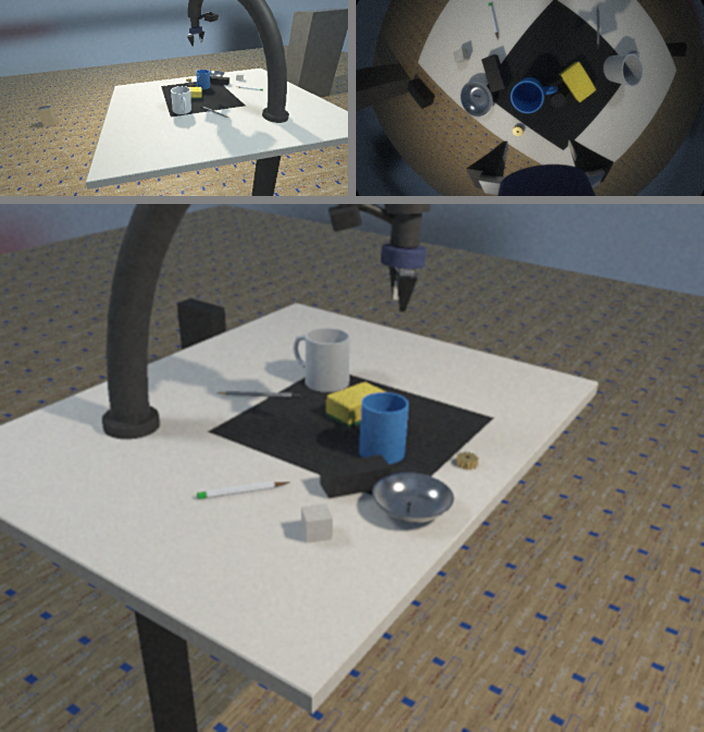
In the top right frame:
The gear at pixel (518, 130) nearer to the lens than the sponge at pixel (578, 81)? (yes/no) no
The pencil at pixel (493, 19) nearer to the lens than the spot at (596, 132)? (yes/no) yes
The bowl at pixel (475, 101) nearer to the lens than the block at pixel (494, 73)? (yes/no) no
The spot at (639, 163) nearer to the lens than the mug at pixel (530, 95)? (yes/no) no
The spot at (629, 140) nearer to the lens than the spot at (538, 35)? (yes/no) no
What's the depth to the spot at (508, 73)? 33.4 centimetres
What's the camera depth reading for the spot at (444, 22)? 30.1 centimetres
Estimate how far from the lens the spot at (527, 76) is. 33.2 centimetres
